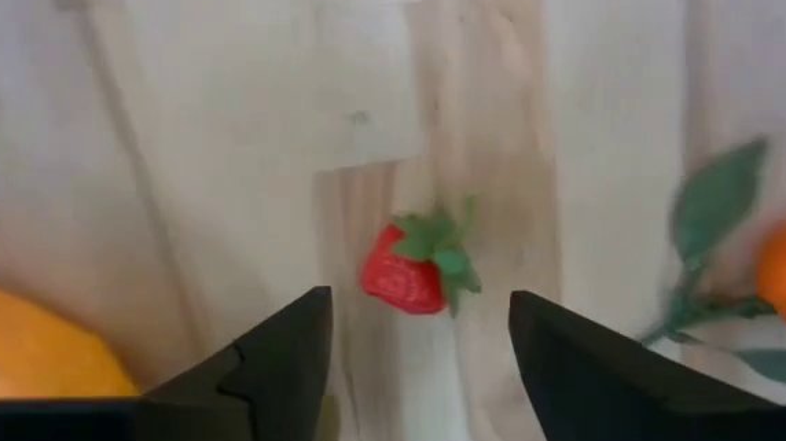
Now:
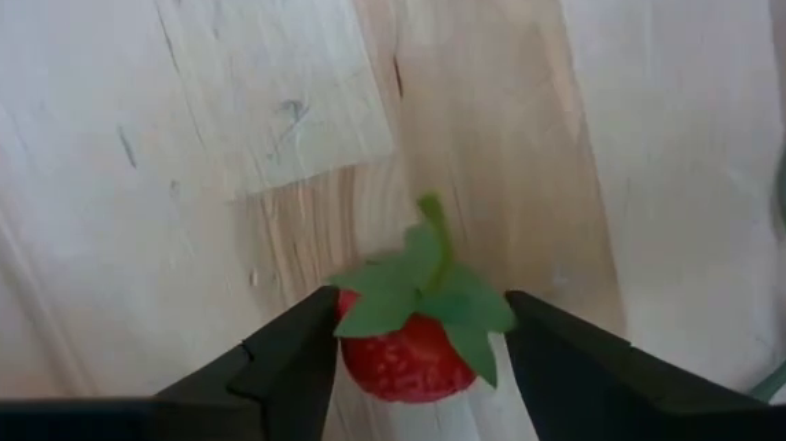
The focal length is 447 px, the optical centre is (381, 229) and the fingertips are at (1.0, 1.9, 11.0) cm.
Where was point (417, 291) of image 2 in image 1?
[431, 247]
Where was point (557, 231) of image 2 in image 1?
[526, 224]
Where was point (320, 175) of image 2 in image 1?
[373, 163]
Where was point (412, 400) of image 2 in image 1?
[410, 311]
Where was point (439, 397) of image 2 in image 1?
[424, 313]
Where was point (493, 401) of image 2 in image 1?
[468, 330]
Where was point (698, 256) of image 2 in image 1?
[616, 251]
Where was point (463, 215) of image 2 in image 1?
[464, 203]
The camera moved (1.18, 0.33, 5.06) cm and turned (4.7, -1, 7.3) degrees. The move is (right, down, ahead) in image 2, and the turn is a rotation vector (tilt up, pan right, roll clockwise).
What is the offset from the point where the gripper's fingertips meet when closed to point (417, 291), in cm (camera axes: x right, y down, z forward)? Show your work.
Same point in image 1: (431, 247)
Lens distortion: small
With the camera's turn undone = (431, 247) rotated by (-4.7, 1, -7.3) degrees = (443, 277)
Shift in x = 443 - 417 = 26 px
Pixels from centre = 443 - 381 = 62 px
Depth = (focal length * move right - pixels from centre * move ahead) / shift = (447 * 1.18 - 62 * 5.06) / 26 = (527.46 - 313.72) / 26 = 213.74 / 26 = 8.2 cm
Right of the camera = (x - centre x) * depth / focal length = (417 - 381) * 8.2 / 447 = 0.7 cm
Down from the camera = (y - centre y) * depth / focal length = (291 - 229) * 8.2 / 447 = 1.1 cm
Offset = (right, down, depth) - fingertips = (0.7, 1.1, 8.2) - (1.0, 1.9, 11.0) = (-0.3, -0.8, -2.8) cm
Between the fingers? maybe
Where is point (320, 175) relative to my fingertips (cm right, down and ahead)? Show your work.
Same point in image 1: (373, 163)
Lens distortion: small
With the camera's turn undone = (373, 163) rotated by (-4.7, 1, -7.3) degrees = (375, 201)
Shift in x = 375 - 320 = 55 px
Pixels from centre = 375 - 381 = -6 px
Depth = (focal length * move right - pixels from centre * move ahead) / shift = (447 * 1.18 - (-6) * 5.06) / 55 = (527.46 - (-30.36)) / 55 = 557.82 / 55 = 10.1 cm
Right of the camera = (x - centre x) * depth / focal length = (320 - 381) * 10.1 / 447 = -1.4 cm
Down from the camera = (y - centre y) * depth / focal length = (175 - 229) * 10.1 / 447 = -1.2 cm
Offset = (right, down, depth) - fingertips = (-1.4, -1.2, 10.1) - (1.0, 1.9, 11.0) = (-2.4, -3.1, -0.9) cm
Between the fingers? no
